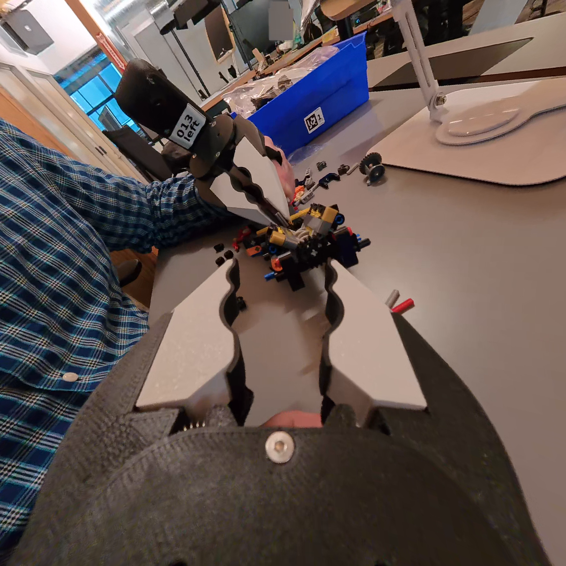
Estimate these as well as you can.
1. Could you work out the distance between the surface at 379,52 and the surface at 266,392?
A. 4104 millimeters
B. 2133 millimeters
A
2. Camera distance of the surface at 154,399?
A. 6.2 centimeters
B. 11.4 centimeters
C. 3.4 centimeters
A
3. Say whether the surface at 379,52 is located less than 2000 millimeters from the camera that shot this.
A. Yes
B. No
B
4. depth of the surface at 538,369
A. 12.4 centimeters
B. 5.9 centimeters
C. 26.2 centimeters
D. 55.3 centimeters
A
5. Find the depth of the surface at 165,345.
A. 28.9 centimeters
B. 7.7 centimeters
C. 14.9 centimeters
B
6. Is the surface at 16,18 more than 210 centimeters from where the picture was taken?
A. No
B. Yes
B
